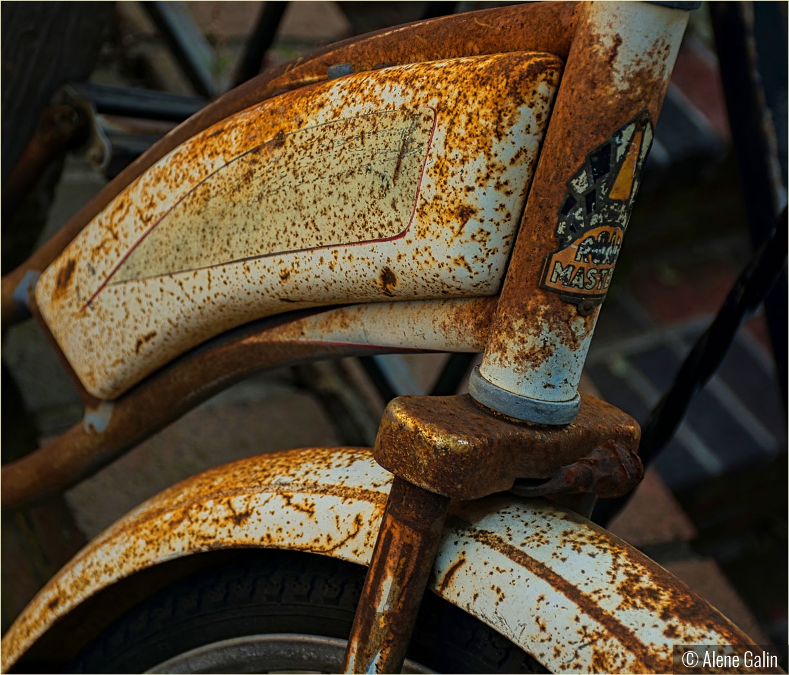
[INFO] bigger of the head badge decal near (596, 215) and the yellow triangle on badge near (626, 170): the head badge decal
[INFO] the yellow triangle on badge near (626, 170) distance from viewpoint: 44.0 cm
[INFO] the head badge decal near (596, 215) distance from viewpoint: 44.2 cm
